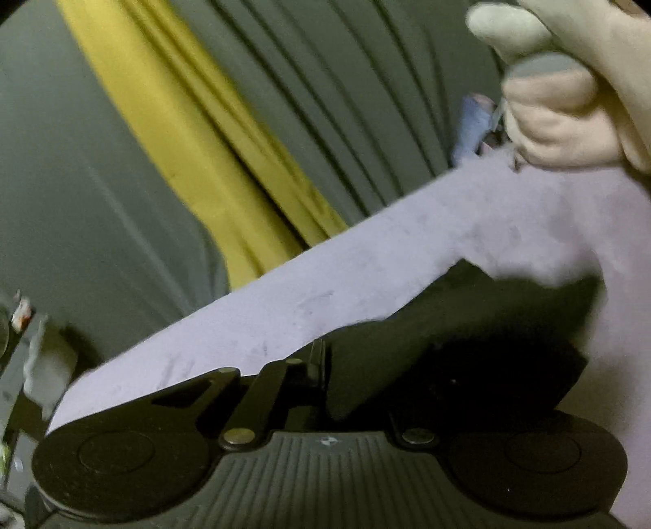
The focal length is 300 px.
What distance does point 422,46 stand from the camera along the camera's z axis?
83.7 cm

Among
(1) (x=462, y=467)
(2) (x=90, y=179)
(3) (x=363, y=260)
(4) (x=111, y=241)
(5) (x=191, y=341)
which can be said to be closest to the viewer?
(1) (x=462, y=467)

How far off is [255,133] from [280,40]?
1.096 feet

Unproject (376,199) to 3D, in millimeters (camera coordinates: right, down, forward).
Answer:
(183, -272, 1108)

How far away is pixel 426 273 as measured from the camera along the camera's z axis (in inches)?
10.29

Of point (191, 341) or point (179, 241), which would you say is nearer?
point (191, 341)

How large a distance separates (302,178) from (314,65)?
15.98 inches

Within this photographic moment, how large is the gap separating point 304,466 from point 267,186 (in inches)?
38.74

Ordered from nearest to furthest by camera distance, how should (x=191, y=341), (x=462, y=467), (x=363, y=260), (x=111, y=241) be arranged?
(x=462, y=467) → (x=363, y=260) → (x=191, y=341) → (x=111, y=241)

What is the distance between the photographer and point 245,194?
2.968ft

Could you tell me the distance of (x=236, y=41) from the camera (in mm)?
708

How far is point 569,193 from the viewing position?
221 millimetres

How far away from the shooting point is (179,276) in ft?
3.660

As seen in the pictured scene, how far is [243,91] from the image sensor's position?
0.815 m

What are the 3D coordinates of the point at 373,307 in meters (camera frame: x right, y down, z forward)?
(0.040, 0.032, 0.267)

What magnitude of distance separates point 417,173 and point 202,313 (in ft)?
3.152

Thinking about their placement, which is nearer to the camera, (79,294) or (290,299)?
(290,299)

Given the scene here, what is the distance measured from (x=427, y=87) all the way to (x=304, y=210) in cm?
66.8

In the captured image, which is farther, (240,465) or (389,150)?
(389,150)

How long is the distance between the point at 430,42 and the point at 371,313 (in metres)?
1.139

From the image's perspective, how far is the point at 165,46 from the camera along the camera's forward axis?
2.105ft

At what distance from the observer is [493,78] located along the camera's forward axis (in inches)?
36.37

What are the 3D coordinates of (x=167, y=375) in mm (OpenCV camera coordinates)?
(-226, 146, 363)
